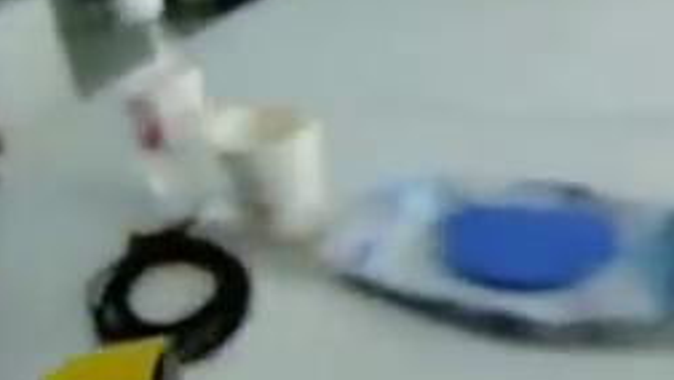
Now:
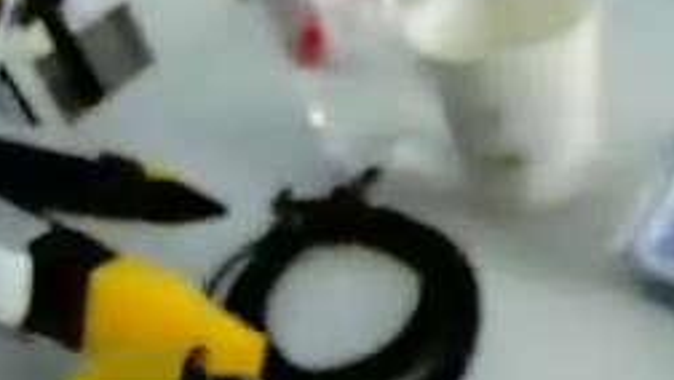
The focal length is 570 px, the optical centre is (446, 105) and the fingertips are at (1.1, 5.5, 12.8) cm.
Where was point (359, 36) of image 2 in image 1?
[185, 135]
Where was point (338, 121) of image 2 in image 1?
[169, 187]
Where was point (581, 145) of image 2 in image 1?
[307, 200]
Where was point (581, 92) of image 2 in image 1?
[308, 169]
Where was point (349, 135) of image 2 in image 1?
[176, 196]
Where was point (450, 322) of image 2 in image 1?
[232, 303]
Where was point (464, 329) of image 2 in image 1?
[239, 307]
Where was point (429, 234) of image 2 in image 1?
[223, 254]
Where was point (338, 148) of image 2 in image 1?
[169, 204]
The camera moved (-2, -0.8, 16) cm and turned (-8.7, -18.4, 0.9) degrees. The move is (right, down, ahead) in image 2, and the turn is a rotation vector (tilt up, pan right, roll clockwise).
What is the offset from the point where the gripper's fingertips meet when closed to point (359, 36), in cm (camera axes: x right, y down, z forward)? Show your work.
In image 1: (185, 135)
Lens distortion: too large to triangulate
Depth by eye ≈ 23.7 cm
Right of the camera = (x - centre x) · depth / focal length = (359 - 446) · 23.7 / 570 = -3.6 cm
Down from the camera = (y - centre y) · depth / focal length = (36 - 105) · 23.7 / 570 = -2.9 cm
Offset = (right, down, depth) - fingertips = (-3.6, -2.9, 23.7) - (1.1, 5.5, 12.8) = (-4.7, -8.4, 10.9) cm
Between the fingers? no
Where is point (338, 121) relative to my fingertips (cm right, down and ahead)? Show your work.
In image 1: (169, 187)
Lens distortion: too large to triangulate
Depth by eye ≈ 26.1 cm
Right of the camera = (x - centre x) · depth / focal length = (338 - 446) · 26.1 / 570 = -4.9 cm
Down from the camera = (y - centre y) · depth / focal length = (121 - 105) · 26.1 / 570 = 0.7 cm
Offset = (right, down, depth) - fingertips = (-4.9, 0.7, 26.1) - (1.1, 5.5, 12.8) = (-6.0, -4.8, 13.3) cm
Between the fingers? no
